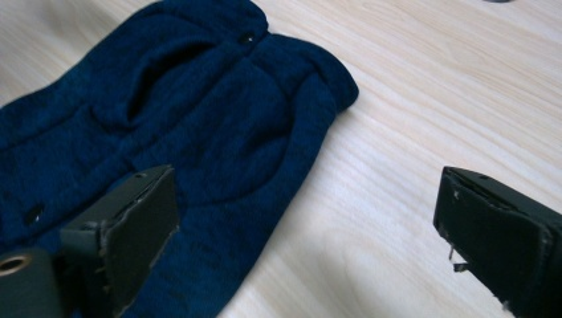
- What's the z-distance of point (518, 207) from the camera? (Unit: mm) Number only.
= 65
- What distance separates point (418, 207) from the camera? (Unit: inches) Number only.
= 6.6
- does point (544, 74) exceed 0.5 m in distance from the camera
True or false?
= false
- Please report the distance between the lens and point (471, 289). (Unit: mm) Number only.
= 148
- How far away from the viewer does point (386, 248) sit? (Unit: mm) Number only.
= 159
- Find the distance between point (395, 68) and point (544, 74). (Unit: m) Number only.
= 0.100
